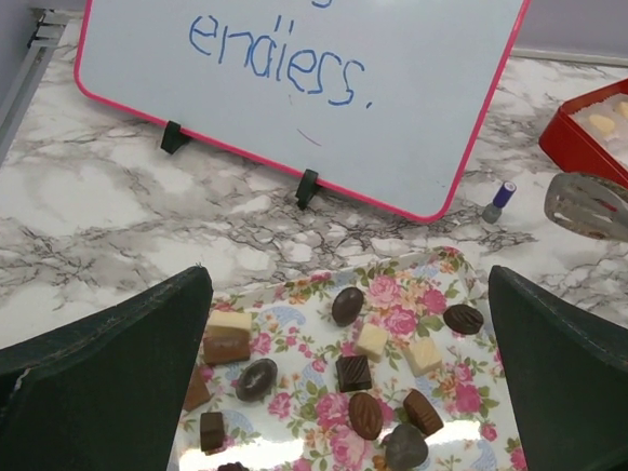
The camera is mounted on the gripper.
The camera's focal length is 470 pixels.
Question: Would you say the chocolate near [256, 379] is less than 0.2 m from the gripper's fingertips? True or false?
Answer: False

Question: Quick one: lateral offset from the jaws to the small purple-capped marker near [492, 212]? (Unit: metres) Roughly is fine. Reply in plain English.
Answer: 0.14 m to the right to line up with the small purple-capped marker near [492, 212].

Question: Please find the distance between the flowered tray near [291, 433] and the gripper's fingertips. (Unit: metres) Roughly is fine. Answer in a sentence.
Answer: It's 0.26 m.

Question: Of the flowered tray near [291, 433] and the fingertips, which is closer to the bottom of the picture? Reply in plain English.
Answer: The flowered tray near [291, 433] is nearer the bottom of the picture than the fingertips.

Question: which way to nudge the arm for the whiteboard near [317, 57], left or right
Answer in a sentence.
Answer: For the whiteboard, it's left.

